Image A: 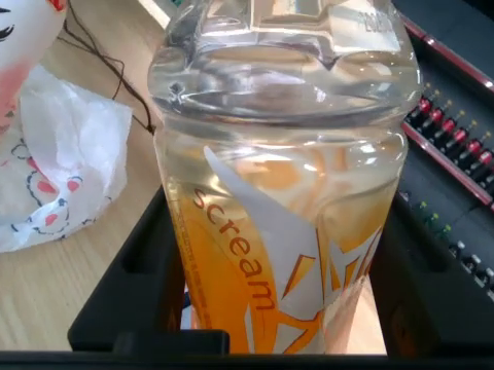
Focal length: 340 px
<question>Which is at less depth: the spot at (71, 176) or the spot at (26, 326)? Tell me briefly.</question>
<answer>The spot at (26, 326) is the nearer one.</answer>
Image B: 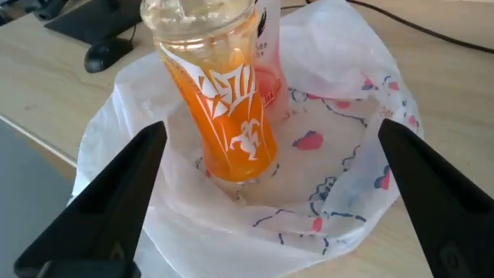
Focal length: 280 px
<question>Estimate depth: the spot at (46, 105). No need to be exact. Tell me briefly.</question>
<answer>Its depth is about 39 cm.</answer>
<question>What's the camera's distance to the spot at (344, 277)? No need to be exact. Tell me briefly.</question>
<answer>That's 19 cm.</answer>
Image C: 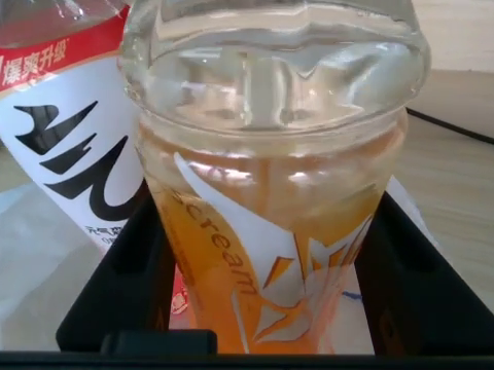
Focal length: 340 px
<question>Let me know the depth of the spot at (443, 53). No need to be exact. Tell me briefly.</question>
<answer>I'd say 35 cm.</answer>
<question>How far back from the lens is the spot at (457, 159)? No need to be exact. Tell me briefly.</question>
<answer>Around 25 cm.</answer>
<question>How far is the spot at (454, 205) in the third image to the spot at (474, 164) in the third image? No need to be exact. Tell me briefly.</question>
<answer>roughly 5 cm</answer>
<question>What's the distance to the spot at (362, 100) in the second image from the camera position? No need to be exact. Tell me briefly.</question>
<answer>Looks like 28 cm.</answer>
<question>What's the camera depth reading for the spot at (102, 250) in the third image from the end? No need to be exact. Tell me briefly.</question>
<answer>Somewhere near 30 cm.</answer>
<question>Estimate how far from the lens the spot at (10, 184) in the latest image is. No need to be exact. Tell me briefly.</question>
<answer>Its depth is about 29 cm.</answer>
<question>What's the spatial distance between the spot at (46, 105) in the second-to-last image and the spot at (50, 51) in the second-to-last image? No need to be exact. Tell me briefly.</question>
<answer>That's roughly 17 cm.</answer>
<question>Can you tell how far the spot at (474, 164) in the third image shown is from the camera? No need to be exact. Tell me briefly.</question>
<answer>Its depth is about 24 cm.</answer>
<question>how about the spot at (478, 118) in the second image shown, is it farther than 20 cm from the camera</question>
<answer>Yes</answer>
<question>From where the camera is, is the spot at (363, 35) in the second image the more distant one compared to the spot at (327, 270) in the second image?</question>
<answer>Yes</answer>
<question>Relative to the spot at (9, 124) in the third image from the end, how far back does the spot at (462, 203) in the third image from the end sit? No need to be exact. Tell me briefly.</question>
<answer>Roughly 134 cm farther from the camera.</answer>
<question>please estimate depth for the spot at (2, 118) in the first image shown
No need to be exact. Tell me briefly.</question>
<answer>Estimated at 30 cm.</answer>
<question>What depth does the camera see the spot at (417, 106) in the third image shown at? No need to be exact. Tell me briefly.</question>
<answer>It's 30 cm away.</answer>
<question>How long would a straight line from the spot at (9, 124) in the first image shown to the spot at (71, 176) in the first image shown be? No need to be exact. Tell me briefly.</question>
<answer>approx 10 cm</answer>
